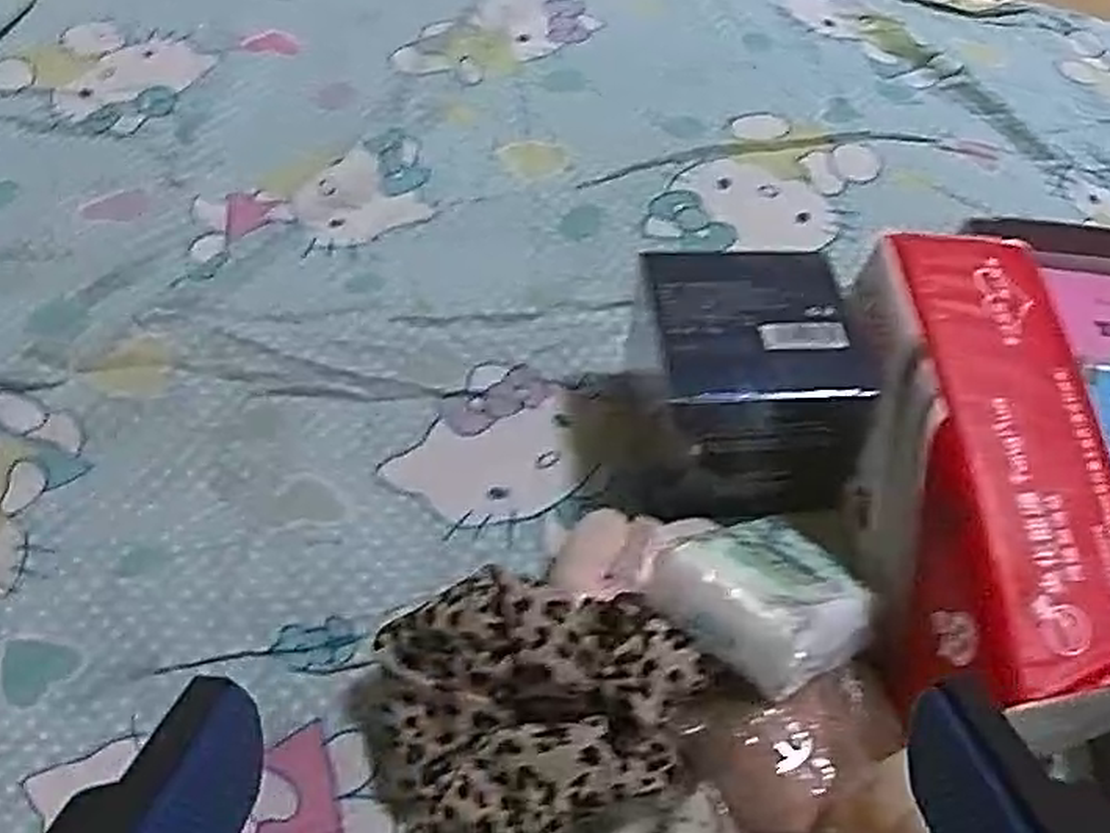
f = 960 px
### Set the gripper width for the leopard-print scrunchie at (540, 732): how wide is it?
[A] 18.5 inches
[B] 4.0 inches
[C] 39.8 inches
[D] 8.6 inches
B

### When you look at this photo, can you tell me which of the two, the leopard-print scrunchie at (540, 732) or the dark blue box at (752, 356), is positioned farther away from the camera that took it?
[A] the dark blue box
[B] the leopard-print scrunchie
A

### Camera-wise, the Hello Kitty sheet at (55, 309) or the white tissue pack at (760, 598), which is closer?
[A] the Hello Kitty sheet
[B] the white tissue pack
B

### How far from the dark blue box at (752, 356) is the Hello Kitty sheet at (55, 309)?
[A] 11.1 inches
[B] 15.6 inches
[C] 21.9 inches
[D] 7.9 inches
A

